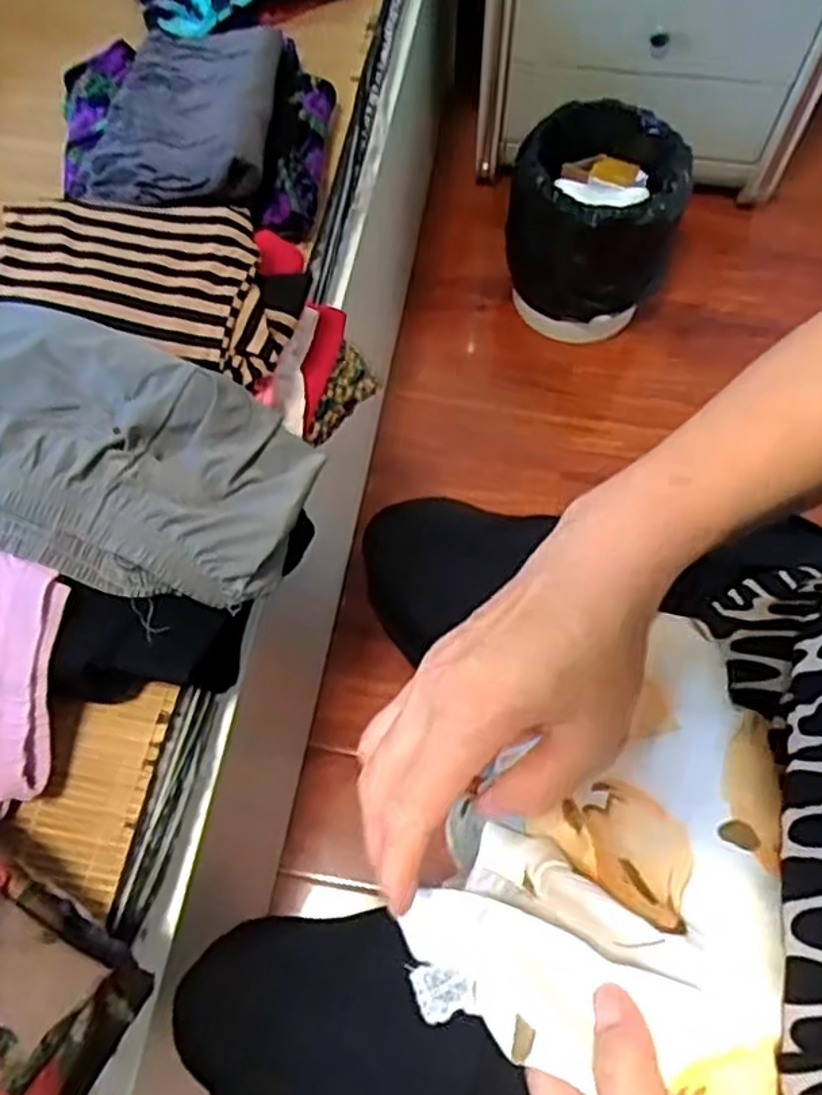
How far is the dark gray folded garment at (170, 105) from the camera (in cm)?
78.2
